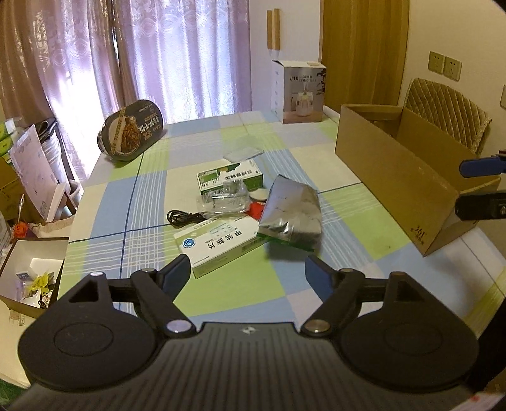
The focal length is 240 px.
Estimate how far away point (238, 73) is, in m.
1.394
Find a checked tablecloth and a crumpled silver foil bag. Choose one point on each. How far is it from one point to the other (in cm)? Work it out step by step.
Checked tablecloth: pixel (221, 294), depth ≈ 28.3 cm
Crumpled silver foil bag: pixel (291, 215), depth ≈ 30.9 cm
Difference across the image ≈ 13.5 cm
Depth difference = 30.9 - 28.3 = 2.6 cm
Straight-line distance = √(difference across the image² + depth difference²) = √(13.5² + 2.6²) = 13.7 cm
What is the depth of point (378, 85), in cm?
83.8
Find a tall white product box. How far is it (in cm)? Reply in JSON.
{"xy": [302, 91], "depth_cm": 61.8}
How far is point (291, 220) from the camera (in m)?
0.302
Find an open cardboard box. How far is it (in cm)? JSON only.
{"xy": [411, 170], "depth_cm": 30.5}
